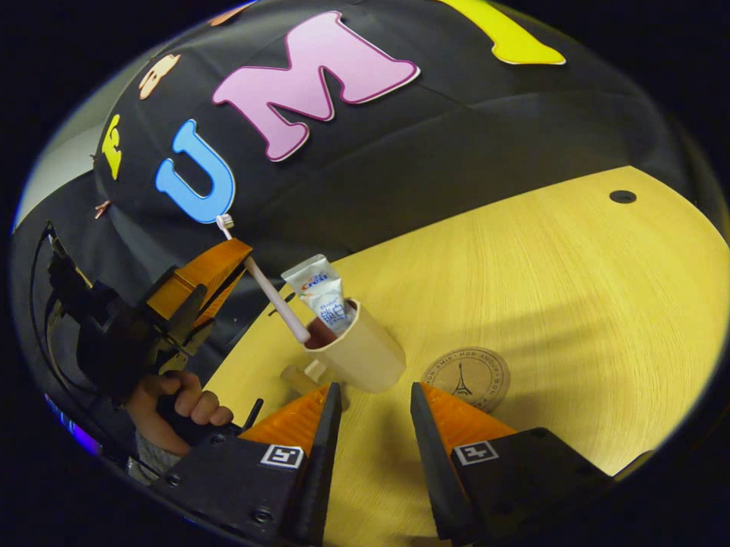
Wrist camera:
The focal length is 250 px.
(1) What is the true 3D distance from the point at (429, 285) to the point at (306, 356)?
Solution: 266 mm
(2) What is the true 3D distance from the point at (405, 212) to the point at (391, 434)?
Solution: 479 mm
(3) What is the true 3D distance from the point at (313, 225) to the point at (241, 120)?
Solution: 354 mm
